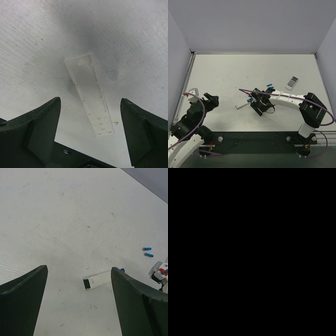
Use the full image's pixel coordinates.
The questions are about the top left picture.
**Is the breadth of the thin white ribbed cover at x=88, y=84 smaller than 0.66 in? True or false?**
false

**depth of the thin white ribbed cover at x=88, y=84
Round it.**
roughly 6 in

